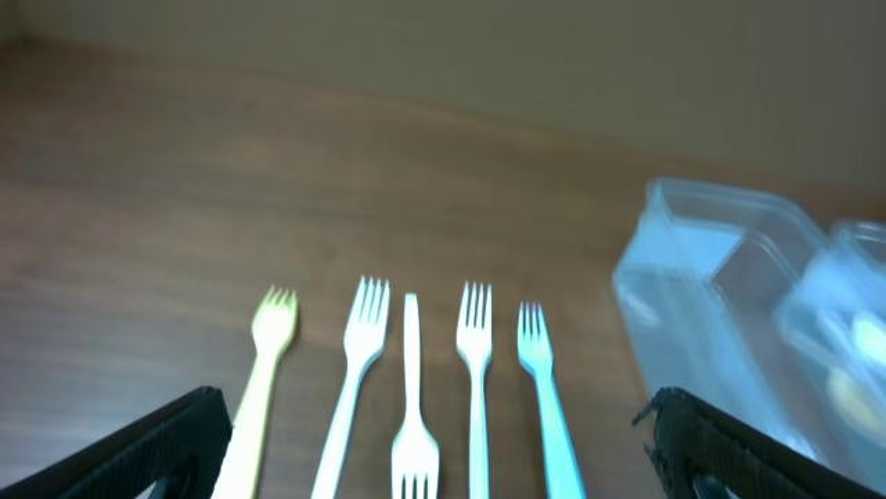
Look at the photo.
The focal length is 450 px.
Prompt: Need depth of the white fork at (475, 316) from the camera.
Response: 0.352 m

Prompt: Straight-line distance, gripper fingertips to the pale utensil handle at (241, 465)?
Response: 0.204 m

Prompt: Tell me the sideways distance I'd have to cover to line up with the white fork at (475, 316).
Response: right by 0.025 m

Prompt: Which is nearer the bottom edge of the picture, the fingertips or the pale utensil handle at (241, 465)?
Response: the pale utensil handle at (241, 465)

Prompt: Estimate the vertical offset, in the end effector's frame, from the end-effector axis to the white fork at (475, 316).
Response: down by 0.129 m

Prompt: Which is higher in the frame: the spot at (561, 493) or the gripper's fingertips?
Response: the gripper's fingertips

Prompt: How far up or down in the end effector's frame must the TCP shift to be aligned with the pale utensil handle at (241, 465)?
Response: down by 0.142 m

